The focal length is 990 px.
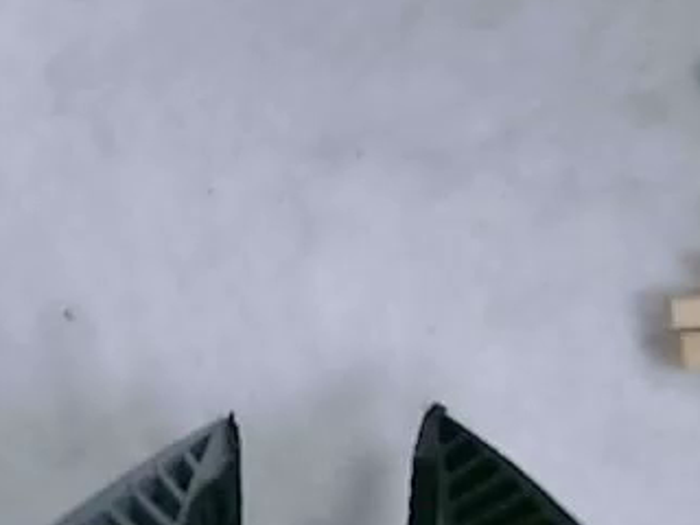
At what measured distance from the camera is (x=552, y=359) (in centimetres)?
12.9

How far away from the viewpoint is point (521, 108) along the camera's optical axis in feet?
0.434

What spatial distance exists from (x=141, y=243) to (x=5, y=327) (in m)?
0.022

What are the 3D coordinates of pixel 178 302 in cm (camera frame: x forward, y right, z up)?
(13.3, -2.3, -0.5)

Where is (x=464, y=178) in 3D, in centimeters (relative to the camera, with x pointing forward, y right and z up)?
(13.2, 1.5, 1.1)

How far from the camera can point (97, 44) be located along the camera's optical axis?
0.448ft

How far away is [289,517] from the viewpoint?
0.424 feet

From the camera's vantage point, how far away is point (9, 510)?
132mm

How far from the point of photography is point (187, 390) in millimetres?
132

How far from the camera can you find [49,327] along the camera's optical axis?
133 mm

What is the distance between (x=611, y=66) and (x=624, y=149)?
1.1 cm

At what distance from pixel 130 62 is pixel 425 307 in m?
0.053

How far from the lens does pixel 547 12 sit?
0.437 ft

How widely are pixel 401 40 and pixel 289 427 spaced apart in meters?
0.054

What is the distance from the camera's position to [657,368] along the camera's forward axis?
0.128 meters

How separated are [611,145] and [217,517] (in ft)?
0.224

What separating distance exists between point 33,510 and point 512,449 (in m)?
0.064

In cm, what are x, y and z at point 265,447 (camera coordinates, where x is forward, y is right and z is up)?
(13.0, -1.1, -2.4)
